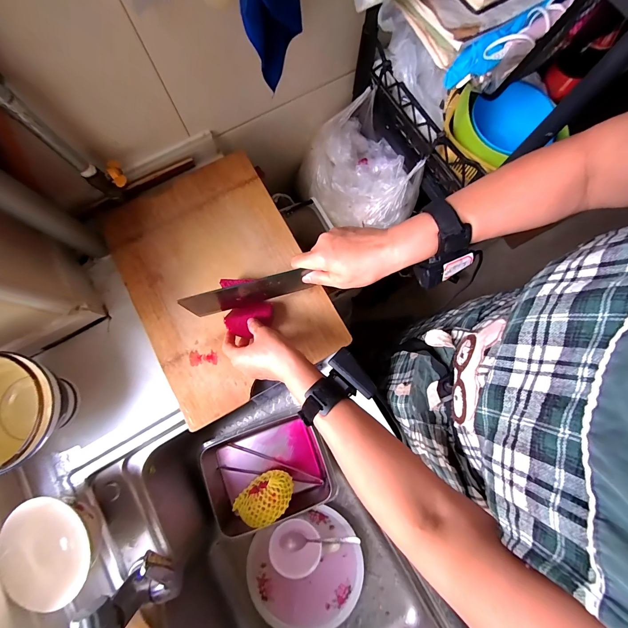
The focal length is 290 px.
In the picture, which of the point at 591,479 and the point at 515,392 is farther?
the point at 515,392

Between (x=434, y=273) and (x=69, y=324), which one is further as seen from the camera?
(x=69, y=324)

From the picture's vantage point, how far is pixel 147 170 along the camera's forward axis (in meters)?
0.566

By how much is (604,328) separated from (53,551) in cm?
70.0

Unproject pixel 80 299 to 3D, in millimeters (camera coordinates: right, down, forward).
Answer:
(-422, -26, 522)

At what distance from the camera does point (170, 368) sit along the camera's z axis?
501 millimetres

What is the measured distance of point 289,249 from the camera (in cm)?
53.9

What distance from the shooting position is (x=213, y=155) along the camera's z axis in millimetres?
613

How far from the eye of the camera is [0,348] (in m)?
0.484

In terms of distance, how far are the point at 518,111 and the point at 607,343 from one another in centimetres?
58.9

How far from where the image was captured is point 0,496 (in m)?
0.453

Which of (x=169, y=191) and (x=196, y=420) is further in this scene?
(x=169, y=191)

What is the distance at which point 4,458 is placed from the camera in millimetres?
441

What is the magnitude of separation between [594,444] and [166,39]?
0.817m

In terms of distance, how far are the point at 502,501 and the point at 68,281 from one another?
683mm

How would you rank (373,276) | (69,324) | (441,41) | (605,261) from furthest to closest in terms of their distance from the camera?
(69,324)
(441,41)
(373,276)
(605,261)

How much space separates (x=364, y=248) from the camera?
339 millimetres

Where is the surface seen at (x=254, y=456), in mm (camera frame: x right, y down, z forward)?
(-138, 333, 674)

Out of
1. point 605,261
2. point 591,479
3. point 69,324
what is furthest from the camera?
point 69,324

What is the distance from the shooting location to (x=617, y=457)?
0.487 feet

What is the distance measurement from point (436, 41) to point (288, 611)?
3.420 ft

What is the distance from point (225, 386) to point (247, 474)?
0.304m

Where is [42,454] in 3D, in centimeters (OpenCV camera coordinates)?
(-46.7, 24.2, 49.7)
